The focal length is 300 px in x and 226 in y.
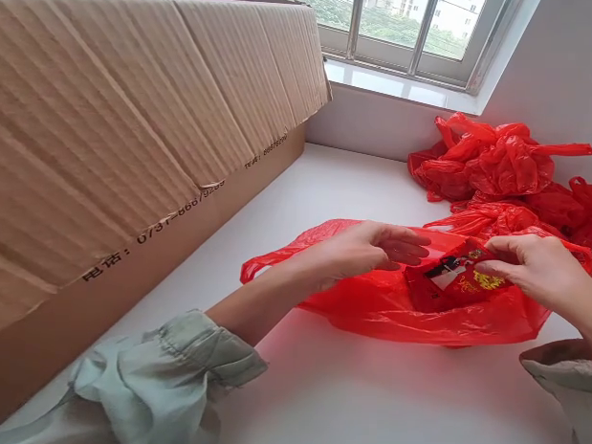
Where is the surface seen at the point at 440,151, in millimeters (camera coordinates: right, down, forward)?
(231, -159, 478)

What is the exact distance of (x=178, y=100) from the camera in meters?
0.23

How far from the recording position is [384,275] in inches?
13.87

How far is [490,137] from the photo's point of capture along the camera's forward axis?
1.220 ft

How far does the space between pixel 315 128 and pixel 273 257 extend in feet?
1.34

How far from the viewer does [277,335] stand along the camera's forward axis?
298 mm

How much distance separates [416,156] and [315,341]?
14.97 inches

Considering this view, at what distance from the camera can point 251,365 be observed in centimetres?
23.9

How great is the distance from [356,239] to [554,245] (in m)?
0.17

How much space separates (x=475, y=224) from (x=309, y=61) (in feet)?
1.15

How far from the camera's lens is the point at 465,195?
0.44 m

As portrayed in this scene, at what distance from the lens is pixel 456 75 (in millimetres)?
549

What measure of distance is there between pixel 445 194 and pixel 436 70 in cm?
43.7

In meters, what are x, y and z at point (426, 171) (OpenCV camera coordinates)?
(0.198, -0.106, 0.469)

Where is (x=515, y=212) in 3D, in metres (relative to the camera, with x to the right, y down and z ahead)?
(0.277, -0.006, 0.340)

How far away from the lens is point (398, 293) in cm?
34.0

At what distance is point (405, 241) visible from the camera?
309mm
